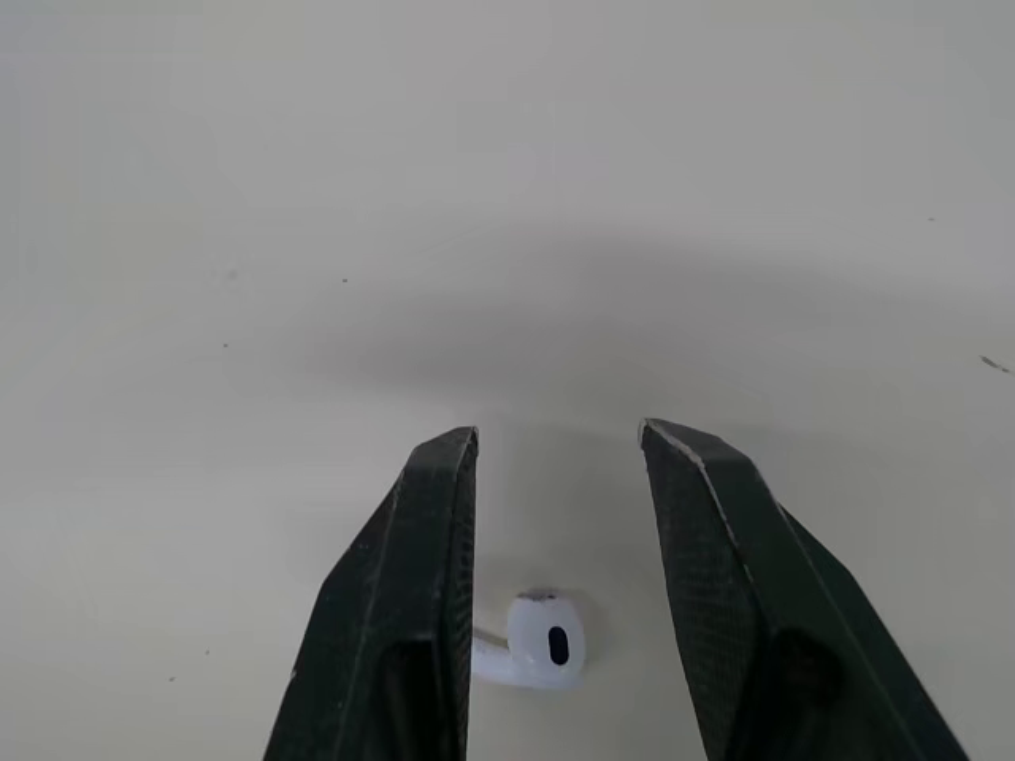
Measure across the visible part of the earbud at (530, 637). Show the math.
Actual span ≈ 1.6 cm
Edge pixels: (524, 685), (536, 592)
Apparent span = √((536 - 524)² + (685 - 592)²) = 94 px
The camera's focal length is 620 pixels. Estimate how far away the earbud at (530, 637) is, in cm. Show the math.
Depth = focal length × actual span / apparent span = 620 × 1.6 / 94 = 10.6 cm
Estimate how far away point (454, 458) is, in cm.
8.0
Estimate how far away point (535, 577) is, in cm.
11.2
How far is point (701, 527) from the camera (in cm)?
7.3
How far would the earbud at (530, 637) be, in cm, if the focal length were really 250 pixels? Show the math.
Depth = focal length × actual span / apparent span = 250 × 1.6 / 94 = 4.3 cm
